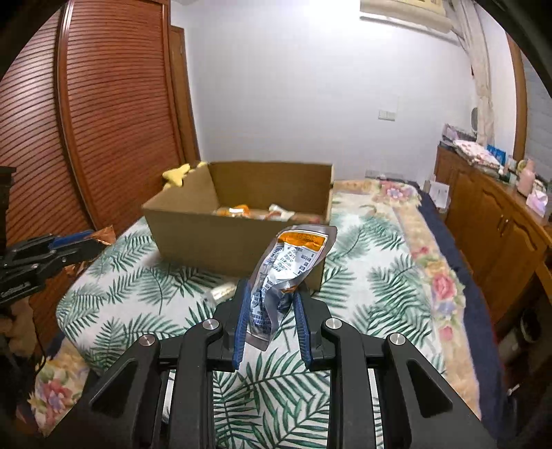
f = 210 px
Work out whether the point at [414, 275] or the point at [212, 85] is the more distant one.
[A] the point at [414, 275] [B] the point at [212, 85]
[B]
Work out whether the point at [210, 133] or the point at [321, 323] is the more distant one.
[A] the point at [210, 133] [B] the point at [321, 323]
[A]
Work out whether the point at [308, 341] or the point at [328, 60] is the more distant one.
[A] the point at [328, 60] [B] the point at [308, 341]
[A]
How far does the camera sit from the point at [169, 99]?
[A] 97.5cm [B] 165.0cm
[A]
